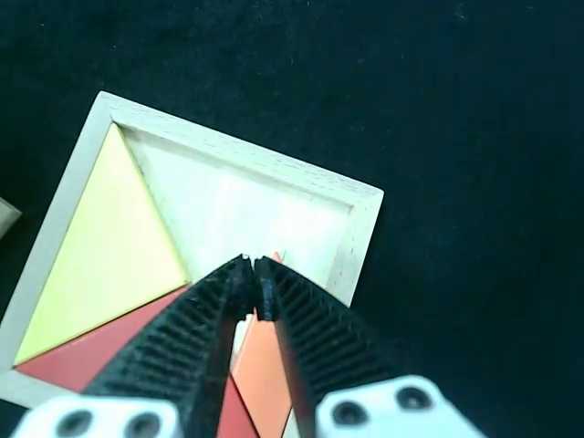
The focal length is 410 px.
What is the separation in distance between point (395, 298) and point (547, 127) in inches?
4.16

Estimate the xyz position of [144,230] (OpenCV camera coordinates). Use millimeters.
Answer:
(-57, 7, 167)

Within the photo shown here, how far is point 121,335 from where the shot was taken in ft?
0.53

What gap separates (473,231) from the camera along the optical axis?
180 mm

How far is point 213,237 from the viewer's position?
0.560 ft

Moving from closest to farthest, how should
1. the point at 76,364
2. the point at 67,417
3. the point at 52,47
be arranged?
the point at 67,417 → the point at 76,364 → the point at 52,47

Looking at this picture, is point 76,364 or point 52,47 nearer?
point 76,364

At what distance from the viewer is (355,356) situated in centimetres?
9.1

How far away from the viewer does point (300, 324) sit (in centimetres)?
10.2

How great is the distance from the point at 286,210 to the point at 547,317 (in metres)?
0.12

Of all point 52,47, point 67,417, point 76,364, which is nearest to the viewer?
point 67,417

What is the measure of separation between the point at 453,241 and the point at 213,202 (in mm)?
104

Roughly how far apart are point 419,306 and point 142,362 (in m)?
0.12

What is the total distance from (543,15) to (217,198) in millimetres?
177

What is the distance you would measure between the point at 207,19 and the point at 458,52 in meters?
0.12

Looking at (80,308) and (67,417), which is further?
(80,308)

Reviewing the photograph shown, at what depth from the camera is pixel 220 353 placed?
0.323 feet

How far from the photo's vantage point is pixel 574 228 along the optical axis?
0.601 ft

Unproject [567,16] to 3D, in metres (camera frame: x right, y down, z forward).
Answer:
(0.135, -0.094, 0.198)

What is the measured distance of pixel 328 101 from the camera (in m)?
0.18

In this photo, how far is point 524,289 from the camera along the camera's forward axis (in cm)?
17.8

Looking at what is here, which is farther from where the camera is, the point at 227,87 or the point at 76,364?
the point at 227,87

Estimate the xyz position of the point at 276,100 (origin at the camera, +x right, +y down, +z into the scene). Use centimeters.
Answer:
(-0.5, -4.9, 18.2)
